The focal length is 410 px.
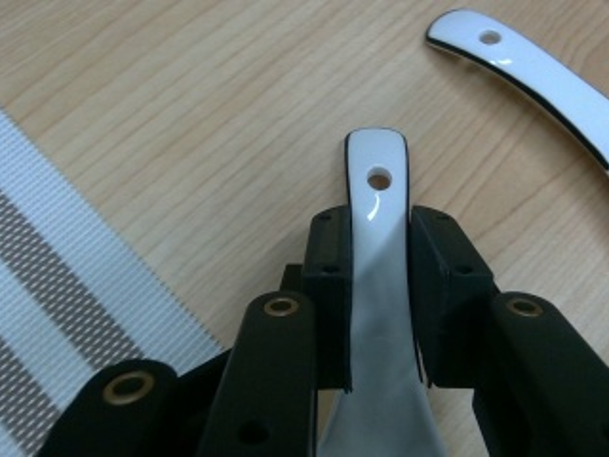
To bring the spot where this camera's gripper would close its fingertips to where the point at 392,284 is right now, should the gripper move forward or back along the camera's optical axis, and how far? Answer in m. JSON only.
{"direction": "back", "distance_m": 0.020}

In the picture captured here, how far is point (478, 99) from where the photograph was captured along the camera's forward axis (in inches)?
4.99

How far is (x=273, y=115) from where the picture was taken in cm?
12.9

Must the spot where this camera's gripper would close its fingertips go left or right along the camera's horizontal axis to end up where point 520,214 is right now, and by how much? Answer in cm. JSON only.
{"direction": "right", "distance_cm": 4.4}

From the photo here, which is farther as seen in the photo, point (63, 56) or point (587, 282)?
point (63, 56)

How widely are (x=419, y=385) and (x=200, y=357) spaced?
57 mm

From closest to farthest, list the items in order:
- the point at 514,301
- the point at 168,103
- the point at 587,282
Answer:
1. the point at 514,301
2. the point at 587,282
3. the point at 168,103

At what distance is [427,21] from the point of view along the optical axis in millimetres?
136

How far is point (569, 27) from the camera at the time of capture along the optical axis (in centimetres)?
13.2

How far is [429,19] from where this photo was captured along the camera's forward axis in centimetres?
13.6

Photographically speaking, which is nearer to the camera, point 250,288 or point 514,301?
point 514,301

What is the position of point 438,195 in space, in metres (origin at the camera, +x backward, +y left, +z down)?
(-0.119, -0.040, -0.010)

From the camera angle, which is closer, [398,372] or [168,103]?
[398,372]

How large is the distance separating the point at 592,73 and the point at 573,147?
2.9cm

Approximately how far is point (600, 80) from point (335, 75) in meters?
0.09

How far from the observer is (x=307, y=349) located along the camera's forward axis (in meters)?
0.06

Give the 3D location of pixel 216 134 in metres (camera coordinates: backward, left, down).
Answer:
(-0.129, 0.027, -0.029)

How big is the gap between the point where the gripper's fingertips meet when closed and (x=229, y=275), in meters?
0.04

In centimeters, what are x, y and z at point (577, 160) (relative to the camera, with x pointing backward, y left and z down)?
(-11.9, -8.4, -2.1)

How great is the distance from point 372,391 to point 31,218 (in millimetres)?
106

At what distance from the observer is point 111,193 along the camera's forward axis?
0.410ft

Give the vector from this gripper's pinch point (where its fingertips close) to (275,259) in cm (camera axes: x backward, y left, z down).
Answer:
(-0.4, 2.8, 0.1)

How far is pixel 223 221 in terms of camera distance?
12.0 centimetres

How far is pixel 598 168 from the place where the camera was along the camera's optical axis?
0.386ft

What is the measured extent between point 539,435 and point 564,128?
0.10m

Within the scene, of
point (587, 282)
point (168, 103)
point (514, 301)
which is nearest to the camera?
point (514, 301)

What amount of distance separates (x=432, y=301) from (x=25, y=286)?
0.353 ft
